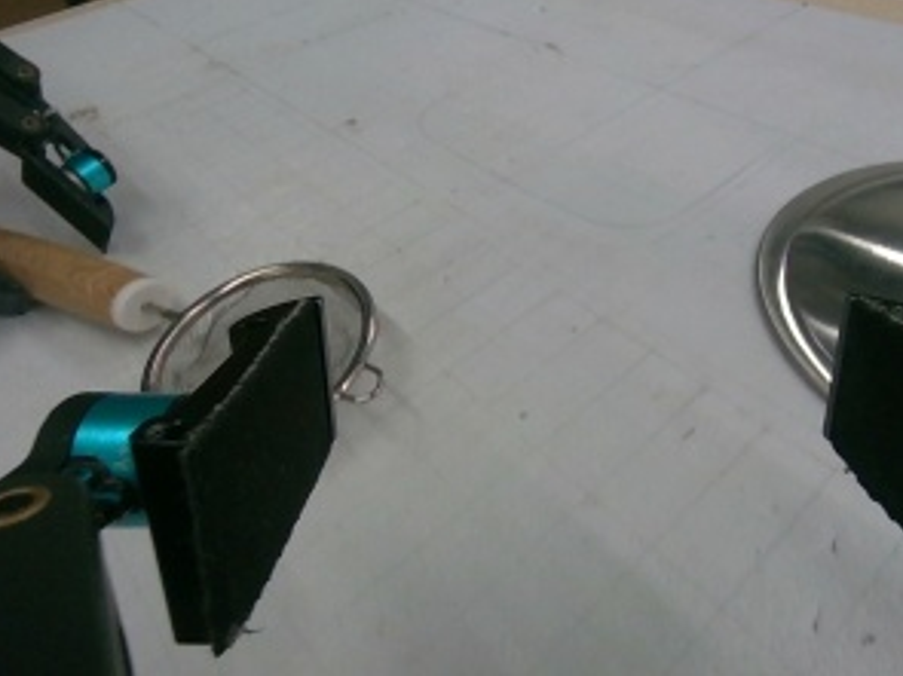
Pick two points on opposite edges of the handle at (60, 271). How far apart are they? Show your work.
Actual span ~ 2.0 cm
Edges: (48, 305), (69, 247)
Span in pixels = sqrt((69 - 48)**2 + (305 - 247)**2) = 62 px
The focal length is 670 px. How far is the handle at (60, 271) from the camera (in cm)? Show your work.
Depth = focal length * actual span / span in pixels = 670 * 2.0 / 62 = 21.6 cm
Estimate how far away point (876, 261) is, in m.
0.206
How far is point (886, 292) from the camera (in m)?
0.197
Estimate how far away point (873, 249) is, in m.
0.209
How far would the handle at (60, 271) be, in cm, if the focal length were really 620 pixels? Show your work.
Depth = focal length * actual span / span in pixels = 620 * 2.0 / 62 = 20.0 cm
